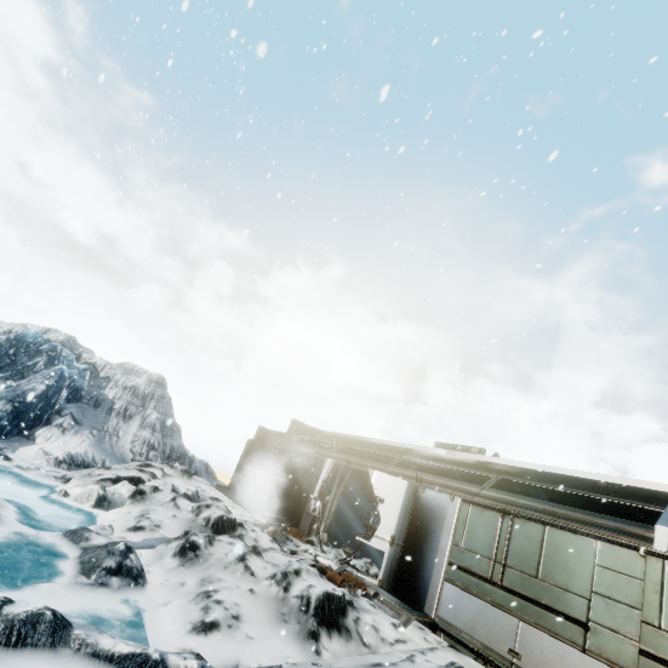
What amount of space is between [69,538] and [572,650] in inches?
391

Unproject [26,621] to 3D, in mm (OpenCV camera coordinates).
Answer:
(-3818, 3588, 4573)

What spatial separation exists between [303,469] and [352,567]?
16.1ft

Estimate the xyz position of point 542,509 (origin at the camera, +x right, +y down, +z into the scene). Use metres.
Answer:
(4.43, 3.80, 8.21)

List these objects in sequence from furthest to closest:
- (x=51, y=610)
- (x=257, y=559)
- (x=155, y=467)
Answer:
(x=155, y=467)
(x=257, y=559)
(x=51, y=610)

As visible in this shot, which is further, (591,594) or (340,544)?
(340,544)

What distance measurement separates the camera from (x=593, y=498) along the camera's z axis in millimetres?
8694

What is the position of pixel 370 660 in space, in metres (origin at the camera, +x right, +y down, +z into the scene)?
(0.62, 5.69, 6.49)

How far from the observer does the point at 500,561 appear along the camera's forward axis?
25.8 ft

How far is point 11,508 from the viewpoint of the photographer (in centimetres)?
888

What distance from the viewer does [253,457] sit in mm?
19376

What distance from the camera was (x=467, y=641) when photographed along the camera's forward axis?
7573mm

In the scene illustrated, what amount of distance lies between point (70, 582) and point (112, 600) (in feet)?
2.55

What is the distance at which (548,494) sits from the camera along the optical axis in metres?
12.6

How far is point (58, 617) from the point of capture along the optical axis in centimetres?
486

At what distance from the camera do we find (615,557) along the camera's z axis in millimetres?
6501

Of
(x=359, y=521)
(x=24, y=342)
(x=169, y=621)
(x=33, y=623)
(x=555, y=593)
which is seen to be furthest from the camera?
(x=359, y=521)

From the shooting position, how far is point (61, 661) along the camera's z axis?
4.52 metres

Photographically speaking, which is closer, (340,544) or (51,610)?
(51,610)

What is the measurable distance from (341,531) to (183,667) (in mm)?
17919

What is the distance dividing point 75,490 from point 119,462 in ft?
22.5

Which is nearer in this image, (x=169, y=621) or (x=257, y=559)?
(x=169, y=621)

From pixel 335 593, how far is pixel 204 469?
64.8 ft
